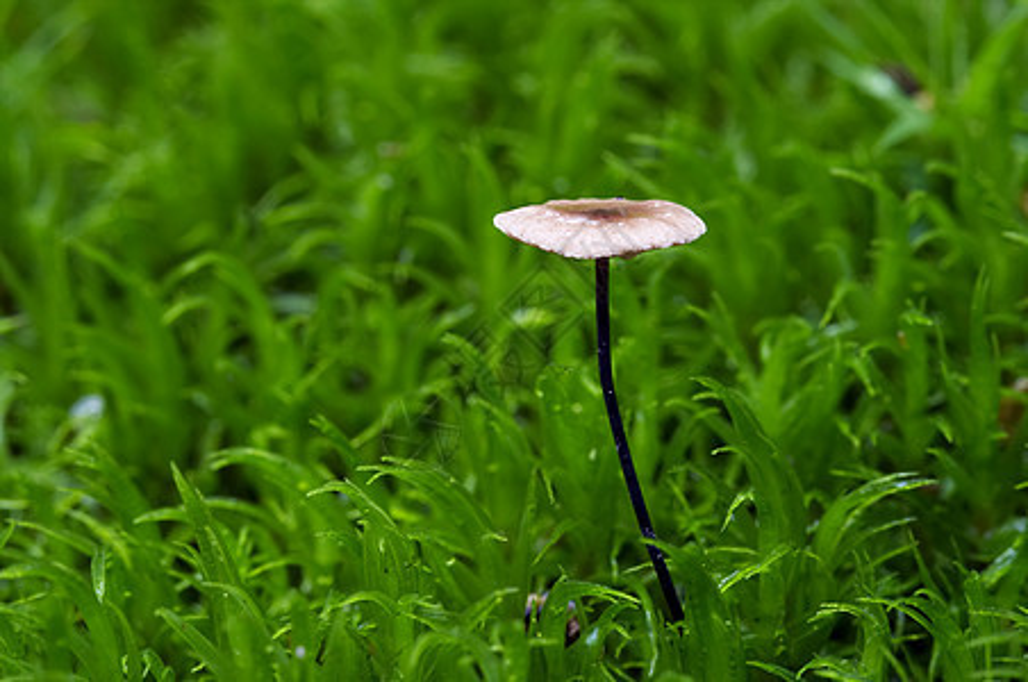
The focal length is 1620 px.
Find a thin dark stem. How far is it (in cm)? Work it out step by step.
Pixel: (624, 442)
Edges: (597, 260), (674, 619)
Size in the image = sqrt((674 - 597)^2 + (619 - 260)^2) = 367 px
Real size ≈ 3.5 cm
Depth = focal length * real size / size in the image = 1620 * 3.5 / 367 = 15.4 cm
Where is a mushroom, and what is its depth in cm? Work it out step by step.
Pixel: (603, 244)
Edges: (590, 198), (676, 621)
Size in the image = sqrt((676 - 590)^2 + (621 - 198)^2) = 432 px
Real size ≈ 3.8 cm
Depth = focal length * real size / size in the image = 1620 * 3.8 / 432 = 14.2 cm
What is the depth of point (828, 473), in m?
0.18
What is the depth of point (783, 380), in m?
0.18
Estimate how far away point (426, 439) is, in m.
0.19
